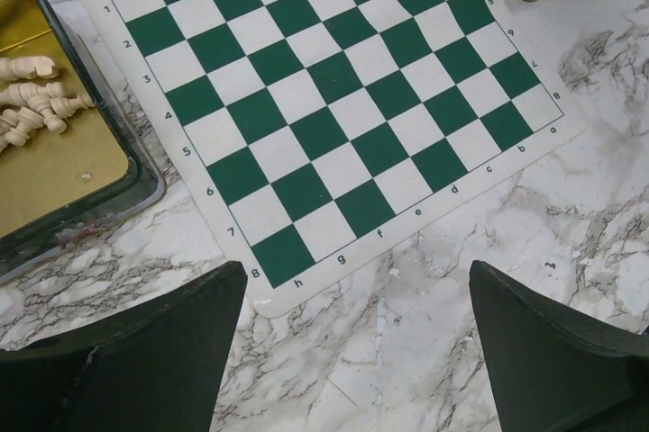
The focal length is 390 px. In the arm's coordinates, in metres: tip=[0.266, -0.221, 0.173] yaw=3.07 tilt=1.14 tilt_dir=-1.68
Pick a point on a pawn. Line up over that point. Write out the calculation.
Pawn: at (38, 103)
Going straight down, the gripper lands at: (344, 298)
Error right in the image ≈ -0.231 m
Error up in the image ≈ 0.140 m
Image right, in the arm's axes = (cos(yaw), sin(yaw)) = (cos(3.07), sin(3.07)) = (-0.997, 0.072)
Image up, in the arm's axes = (-sin(yaw), cos(yaw)) = (-0.072, -0.997)
Move = error right × image right + error up × image up = -0.231 × (-0.997, 0.072) + 0.140 × (-0.072, -0.997) = (0.220, -0.156) m
New position = tip + move = (0.266, -0.221) + (0.220, -0.156) = (0.486, -0.377) m
Distance to move = √(0.220² + (-0.156)²) = 0.270 m
Lined up already (within 0.02 m)? 0.270 ≥ 0.02, so no
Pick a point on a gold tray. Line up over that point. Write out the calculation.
Gold tray: at (46, 173)
Going straight down, the gripper lands at: (344, 298)
Error right in the image ≈ -0.226 m
Error up in the image ≈ 0.090 m
Image right, in the arm's axes = (cos(yaw), sin(yaw)) = (cos(3.07), sin(3.07)) = (-0.997, 0.072)
Image up, in the arm's axes = (-sin(yaw), cos(yaw)) = (-0.072, -0.997)
Move = error right × image right + error up × image up = -0.226 × (-0.997, 0.072) + 0.090 × (-0.072, -0.997) = (0.219, -0.106) m
New position = tip + move = (0.266, -0.221) + (0.219, -0.106) = (0.485, -0.327) m
Distance to move = √(0.219² + (-0.106)²) = 0.243 m
Lined up already (within 0.02 m)? 0.243 ≥ 0.02, so no
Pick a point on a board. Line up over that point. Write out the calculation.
Board: at (346, 112)
Going straight down, the gripper lands at: (344, 298)
Error right in the image ≈ -0.001 m
Error up in the image ≈ 0.154 m
Image right, in the arm's axes = (cos(yaw), sin(yaw)) = (cos(3.07), sin(3.07)) = (-0.997, 0.072)
Image up, in the arm's axes = (-sin(yaw), cos(yaw)) = (-0.072, -0.997)
Move = error right × image right + error up × image up = -0.001 × (-0.997, 0.072) + 0.154 × (-0.072, -0.997) = (-0.010, -0.154) m
New position = tip + move = (0.266, -0.221) + (-0.010, -0.154) = (0.256, -0.375) m
Distance to move = √((-0.010)² + (-0.154)²) = 0.154 m
Lined up already (within 0.02 m)? 0.154 ≥ 0.02, so no
